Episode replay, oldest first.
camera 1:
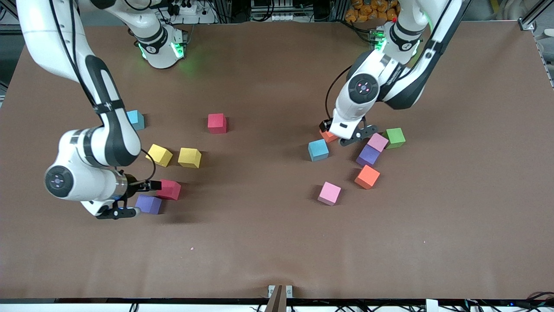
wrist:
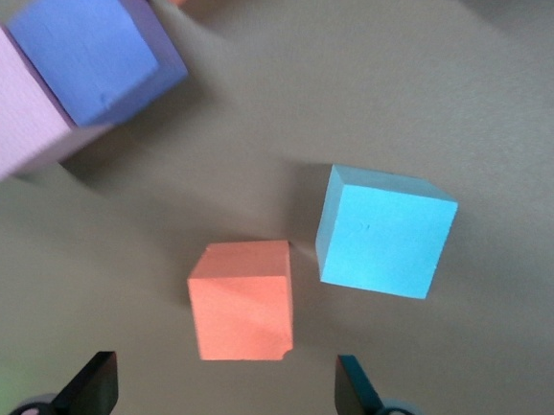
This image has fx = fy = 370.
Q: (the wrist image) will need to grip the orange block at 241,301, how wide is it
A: 2.4 inches
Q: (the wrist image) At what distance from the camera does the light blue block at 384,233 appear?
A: 7.9 inches
